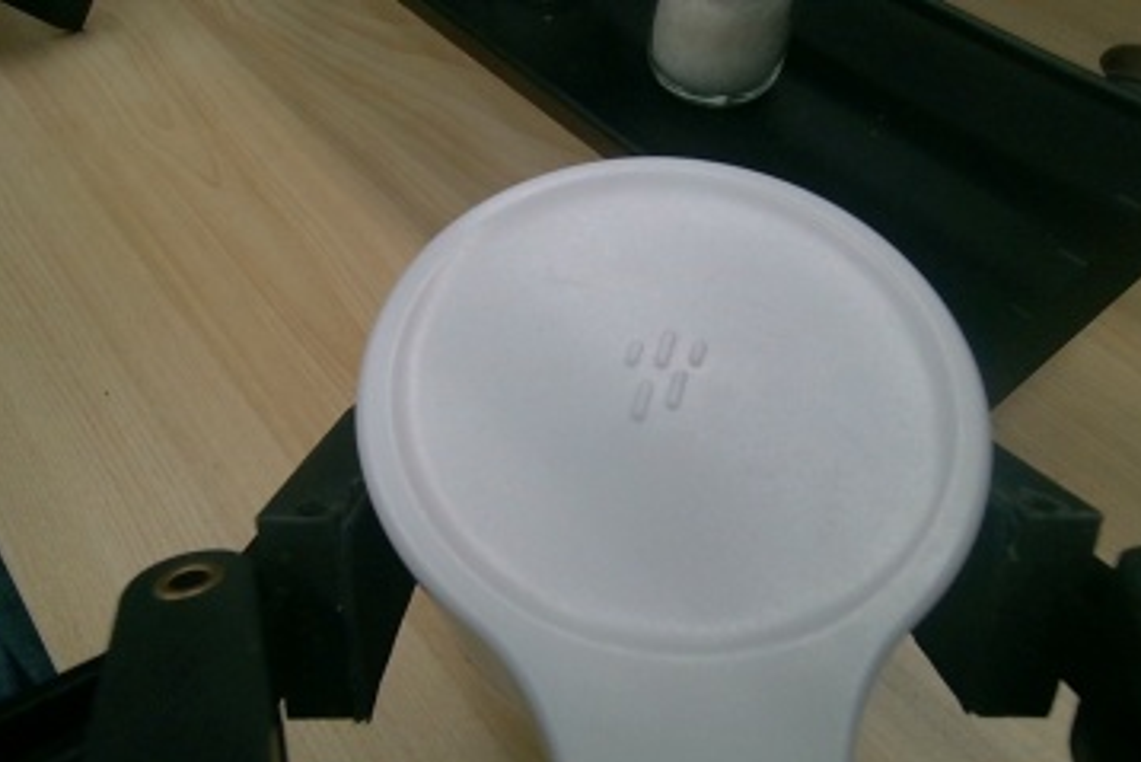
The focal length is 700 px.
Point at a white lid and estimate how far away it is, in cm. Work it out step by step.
Location: (677, 412)
Endpoints: (367, 472), (980, 389)
Span in pixels = √((980 - 367)² + (472 - 389)²) = 619 px
Actual span ≈ 5.8 cm
Depth = focal length × actual span / span in pixels = 700 × 5.8 / 619 = 6.6 cm
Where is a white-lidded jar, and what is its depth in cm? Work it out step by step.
Location: (718, 39)
Endpoints: (651, 54), (785, 54)
Span in pixels = 785 - 651 = 134 px
Actual span ≈ 5.5 cm
Depth = focal length × actual span / span in pixels = 700 × 5.5 / 134 = 28.7 cm
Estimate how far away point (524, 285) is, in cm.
7.1
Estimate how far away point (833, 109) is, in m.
0.306
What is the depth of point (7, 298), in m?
0.262
